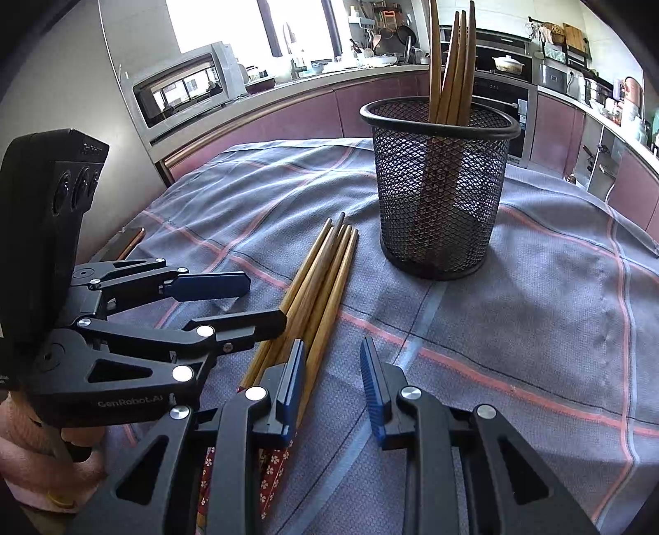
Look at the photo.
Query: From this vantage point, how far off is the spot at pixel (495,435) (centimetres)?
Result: 5.1 centimetres.
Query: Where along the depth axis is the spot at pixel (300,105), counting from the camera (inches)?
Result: 27.9 inches.
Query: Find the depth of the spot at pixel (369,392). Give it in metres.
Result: 0.089 metres.
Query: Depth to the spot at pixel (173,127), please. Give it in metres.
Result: 0.567 metres.
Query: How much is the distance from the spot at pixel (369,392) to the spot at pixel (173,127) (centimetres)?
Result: 88.5 centimetres.
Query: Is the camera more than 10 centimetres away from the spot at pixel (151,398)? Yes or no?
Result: No.
